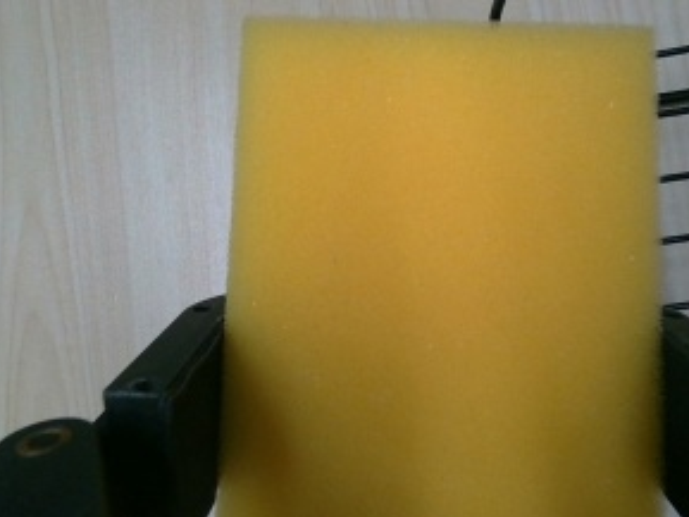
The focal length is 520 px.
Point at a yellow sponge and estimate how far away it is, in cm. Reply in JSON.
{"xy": [444, 299], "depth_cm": 6.9}
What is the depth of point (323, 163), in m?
0.071
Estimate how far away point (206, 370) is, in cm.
6.8
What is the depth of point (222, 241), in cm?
18.6
